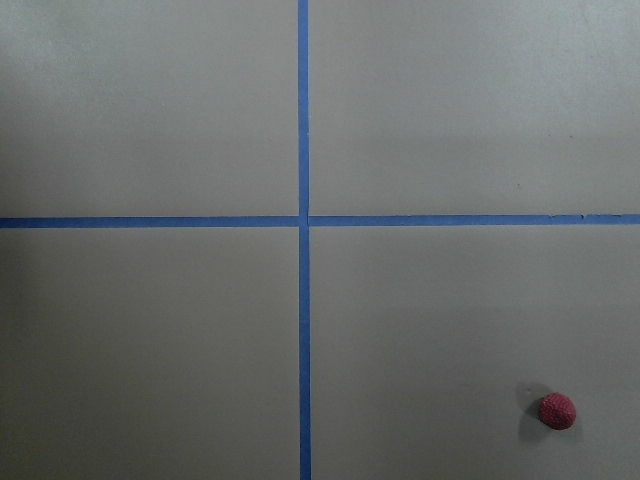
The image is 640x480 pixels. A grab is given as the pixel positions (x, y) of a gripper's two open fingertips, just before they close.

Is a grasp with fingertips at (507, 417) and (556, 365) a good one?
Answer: No

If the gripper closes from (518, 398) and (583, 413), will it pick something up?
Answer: Yes

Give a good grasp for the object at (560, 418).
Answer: [[537, 434], [563, 382]]

